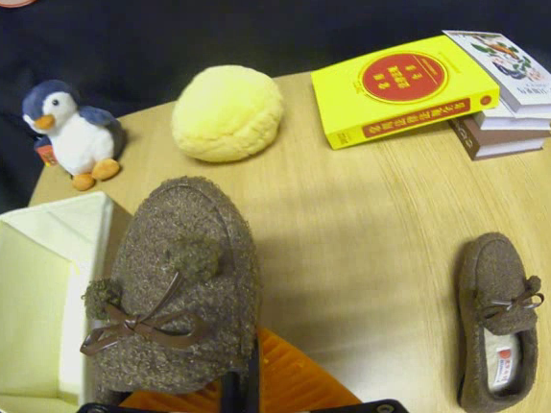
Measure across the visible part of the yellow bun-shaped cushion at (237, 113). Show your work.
Real size ≈ 15.3 cm
Edge pixels: (173, 113), (281, 113)
Size in the image = 281 - 173 = 108 px
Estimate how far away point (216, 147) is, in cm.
42.5
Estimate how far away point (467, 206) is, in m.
0.335
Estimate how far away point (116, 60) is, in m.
0.615
